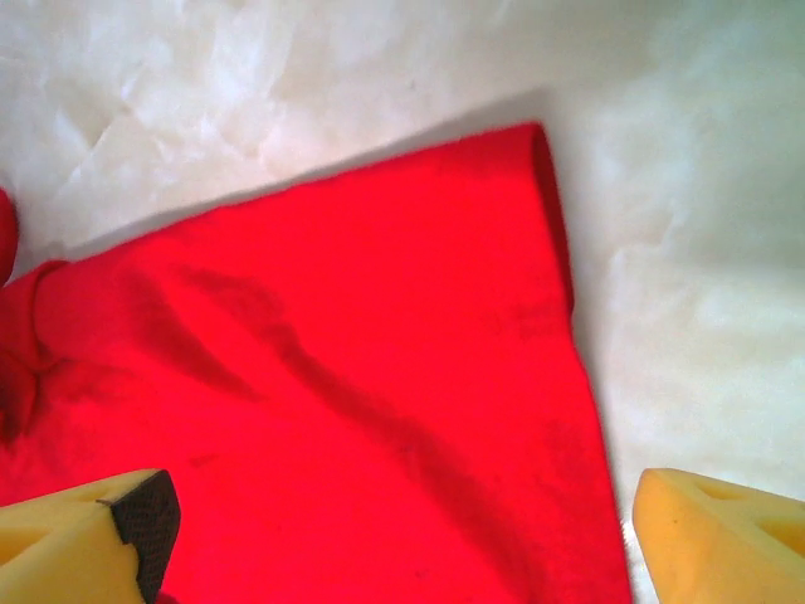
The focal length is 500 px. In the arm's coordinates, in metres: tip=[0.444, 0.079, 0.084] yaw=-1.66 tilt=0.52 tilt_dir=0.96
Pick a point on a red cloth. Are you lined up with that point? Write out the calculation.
Red cloth: pixel (342, 357)
Going straight down, the gripper lands at: (501, 383)
Error right in the picture ~ -0.056 m
Error up in the picture ~ 0.001 m
Picture right, in the arm's axes = (cos(yaw), sin(yaw)) = (cos(-1.66), sin(-1.66)) = (-0.089, -0.996)
Picture up, in the arm's axes = (-sin(yaw), cos(yaw)) = (0.996, -0.089)
Move = error right * picture right + error up * picture up = -0.056 * (-0.089, -0.996) + 0.001 * (0.996, -0.089) = (0.006, 0.056) m
Target = tip + move = (0.444, 0.079) + (0.006, 0.056) = (0.450, 0.135) m
Length of the move = sqrt(0.006**2 + 0.056**2) = 0.056 m
Lined up (within 0.02 m)? 0.056 >= 0.02, so no
